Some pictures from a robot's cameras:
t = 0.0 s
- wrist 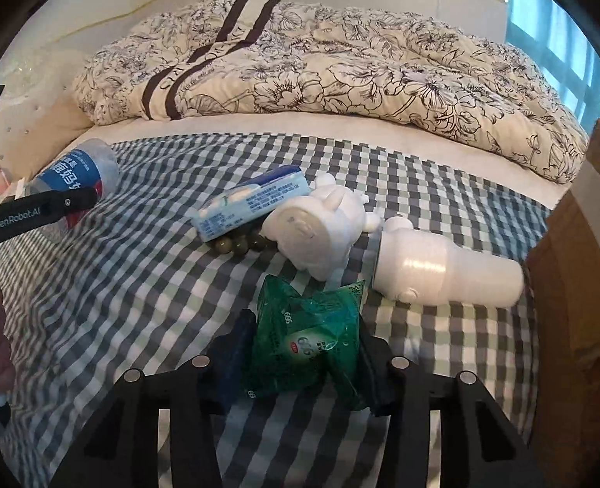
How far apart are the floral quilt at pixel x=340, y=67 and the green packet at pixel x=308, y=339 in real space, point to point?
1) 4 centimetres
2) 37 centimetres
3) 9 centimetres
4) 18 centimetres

2)

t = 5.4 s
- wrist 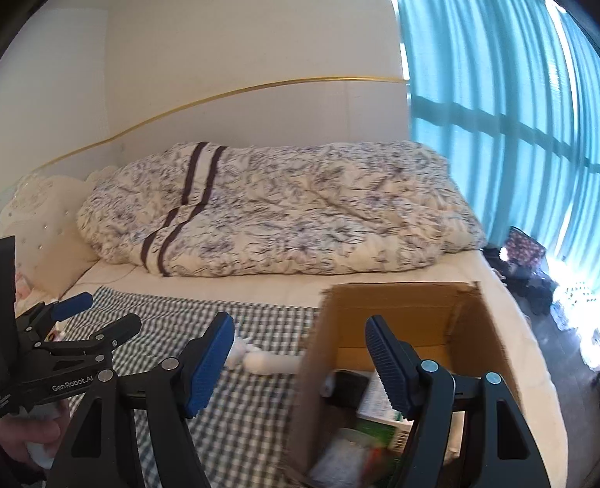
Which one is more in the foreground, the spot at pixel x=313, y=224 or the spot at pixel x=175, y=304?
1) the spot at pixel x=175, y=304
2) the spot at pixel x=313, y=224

1)

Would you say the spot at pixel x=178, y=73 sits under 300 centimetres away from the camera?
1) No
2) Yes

2)

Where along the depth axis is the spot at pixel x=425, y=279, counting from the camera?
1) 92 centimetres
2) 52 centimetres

2)

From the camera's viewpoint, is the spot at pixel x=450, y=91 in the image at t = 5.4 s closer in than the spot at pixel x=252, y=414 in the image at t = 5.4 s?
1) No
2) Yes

1)

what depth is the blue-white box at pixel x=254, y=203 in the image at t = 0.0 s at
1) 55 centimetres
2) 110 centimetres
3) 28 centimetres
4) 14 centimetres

4)

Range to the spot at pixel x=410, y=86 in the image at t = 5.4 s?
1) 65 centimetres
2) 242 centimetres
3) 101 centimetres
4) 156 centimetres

3)

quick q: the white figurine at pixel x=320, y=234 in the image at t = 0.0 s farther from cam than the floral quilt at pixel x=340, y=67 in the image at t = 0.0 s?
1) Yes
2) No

2)

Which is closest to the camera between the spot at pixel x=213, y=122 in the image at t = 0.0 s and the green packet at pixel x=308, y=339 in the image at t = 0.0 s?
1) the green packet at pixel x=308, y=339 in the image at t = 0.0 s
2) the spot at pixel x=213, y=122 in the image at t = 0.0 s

1)

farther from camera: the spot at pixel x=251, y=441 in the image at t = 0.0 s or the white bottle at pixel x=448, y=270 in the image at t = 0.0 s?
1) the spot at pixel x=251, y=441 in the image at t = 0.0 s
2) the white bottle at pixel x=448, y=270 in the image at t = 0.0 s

2)

